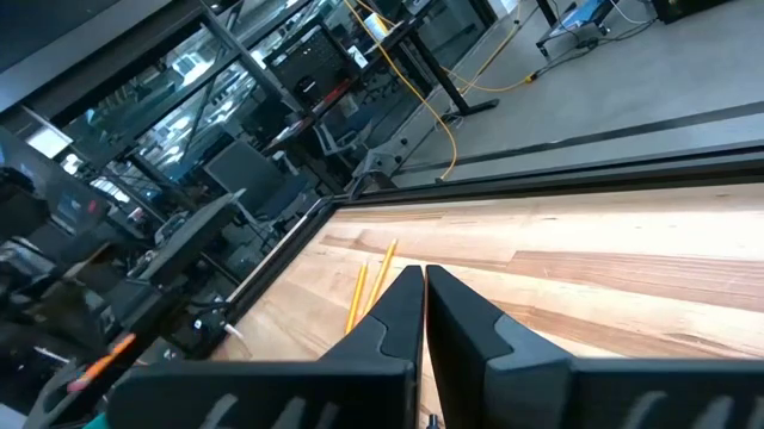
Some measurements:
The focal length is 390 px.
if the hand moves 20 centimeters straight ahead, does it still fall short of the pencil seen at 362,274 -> yep
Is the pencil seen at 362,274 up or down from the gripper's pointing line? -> down
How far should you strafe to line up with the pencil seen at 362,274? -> left by 4.5 centimeters
